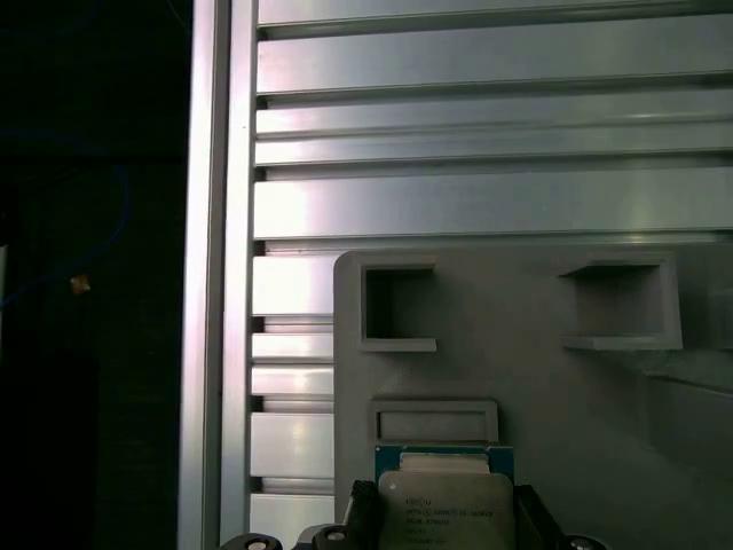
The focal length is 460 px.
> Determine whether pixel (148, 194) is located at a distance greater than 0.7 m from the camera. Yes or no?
Yes.
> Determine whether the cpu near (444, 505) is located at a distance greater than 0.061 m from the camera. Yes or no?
Yes.
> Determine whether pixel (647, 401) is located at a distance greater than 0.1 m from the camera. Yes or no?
Yes.
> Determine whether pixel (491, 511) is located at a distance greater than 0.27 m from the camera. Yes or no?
No.
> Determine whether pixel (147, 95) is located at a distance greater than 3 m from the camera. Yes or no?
No.
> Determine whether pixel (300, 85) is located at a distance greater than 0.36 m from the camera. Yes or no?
No.
